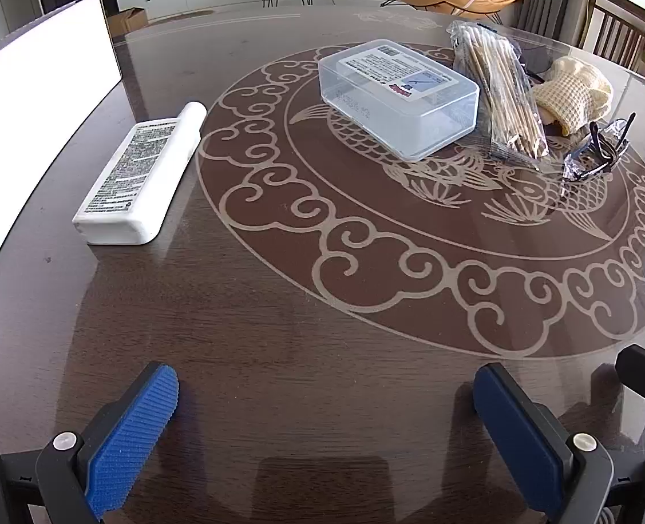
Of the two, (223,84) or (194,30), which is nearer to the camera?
(223,84)

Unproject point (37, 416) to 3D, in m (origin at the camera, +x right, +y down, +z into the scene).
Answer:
(-0.117, 0.063, 0.099)

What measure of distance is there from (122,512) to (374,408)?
0.096 metres

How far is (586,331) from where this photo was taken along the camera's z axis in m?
0.122

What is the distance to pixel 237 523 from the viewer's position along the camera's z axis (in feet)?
0.280

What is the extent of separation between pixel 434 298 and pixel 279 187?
0.091 metres

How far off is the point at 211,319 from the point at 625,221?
0.245m

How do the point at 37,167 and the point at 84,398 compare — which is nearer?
the point at 84,398

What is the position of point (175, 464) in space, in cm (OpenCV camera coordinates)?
(-4.8, 6.7, 9.6)

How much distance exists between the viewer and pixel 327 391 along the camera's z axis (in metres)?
0.113

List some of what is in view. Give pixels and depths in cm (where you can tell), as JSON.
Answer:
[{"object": "cream knitted cloth", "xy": [574, 94], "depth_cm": 19.3}, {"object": "white tube", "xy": [139, 173], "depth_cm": 15.8}, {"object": "clear lidded plastic box", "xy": [398, 97]}]

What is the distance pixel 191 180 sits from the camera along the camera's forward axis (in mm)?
177

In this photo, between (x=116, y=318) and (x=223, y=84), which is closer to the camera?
(x=116, y=318)

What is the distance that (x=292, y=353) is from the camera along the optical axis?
0.121m

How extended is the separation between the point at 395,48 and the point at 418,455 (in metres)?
0.223

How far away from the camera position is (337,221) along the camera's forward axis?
158 millimetres

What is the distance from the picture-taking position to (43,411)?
10.1 cm

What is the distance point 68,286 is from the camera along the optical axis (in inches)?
5.39
